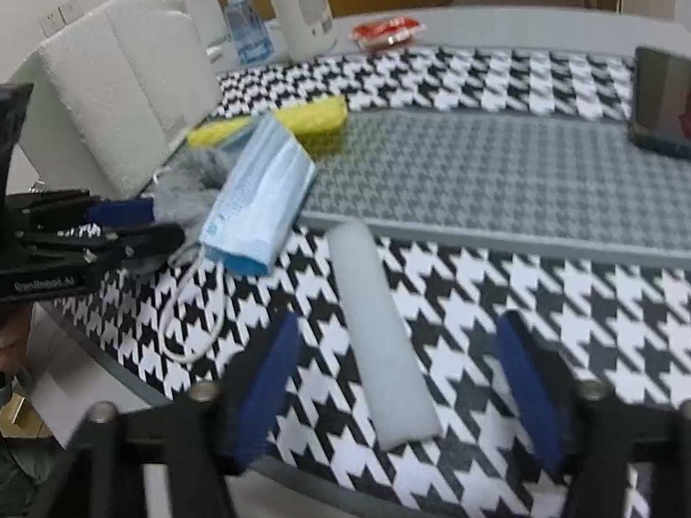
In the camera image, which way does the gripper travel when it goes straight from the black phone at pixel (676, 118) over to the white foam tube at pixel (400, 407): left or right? left
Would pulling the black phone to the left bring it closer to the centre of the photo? yes
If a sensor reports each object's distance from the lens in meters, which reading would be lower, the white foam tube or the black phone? the white foam tube
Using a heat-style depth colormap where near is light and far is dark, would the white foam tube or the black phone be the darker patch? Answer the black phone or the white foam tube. the black phone
